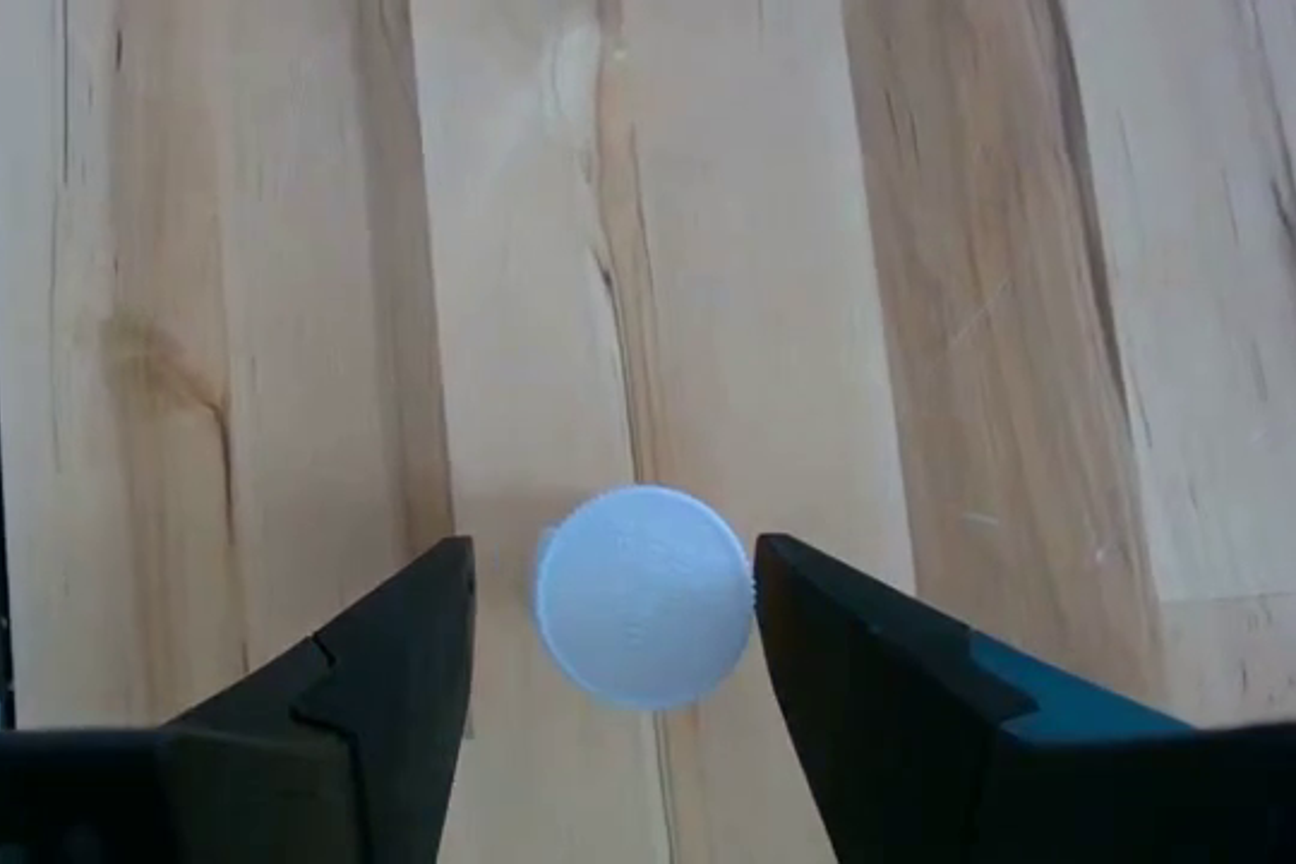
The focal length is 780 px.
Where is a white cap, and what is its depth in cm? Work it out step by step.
Position in the image: (642, 574)
Endpoints: (643, 486), (643, 709)
Size in the image = 709 - 486 = 223 px
True size ≈ 2.6 cm
Distance = focal length × true size / size in the image = 780 × 2.6 / 223 = 9.1 cm
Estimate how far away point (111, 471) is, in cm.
16.0
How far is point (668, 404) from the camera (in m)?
0.154
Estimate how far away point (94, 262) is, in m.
0.164
